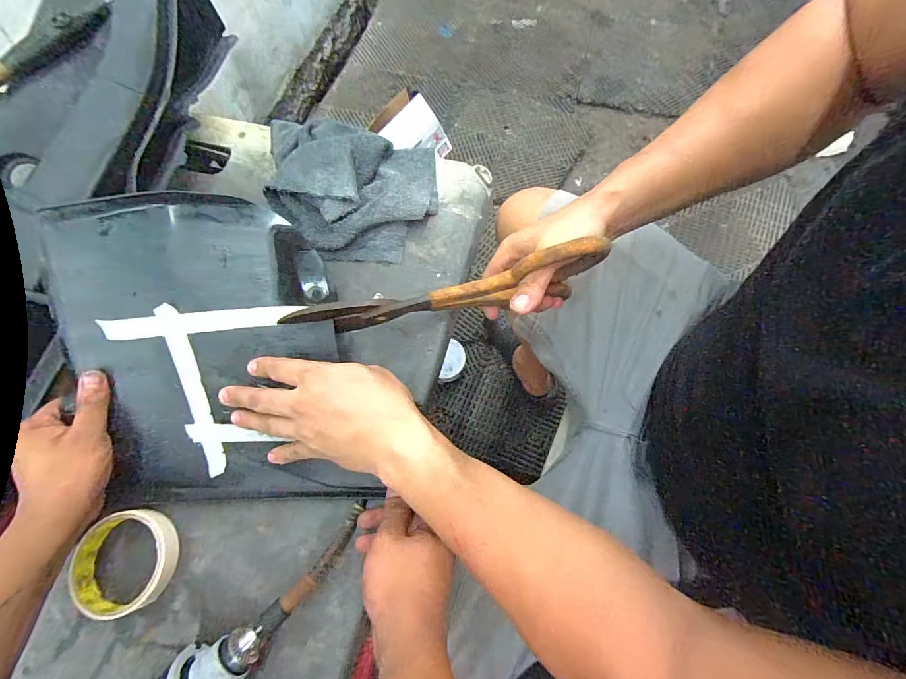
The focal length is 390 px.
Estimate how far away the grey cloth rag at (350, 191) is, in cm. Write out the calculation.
Edge pixels: (263, 191), (437, 191)
Actual span: about 20.4 cm
Span in the image = 437 - 263 = 174 px
Depth = focal length * actual span / span in the image = 390 * 20.4 / 174 = 45.7 cm
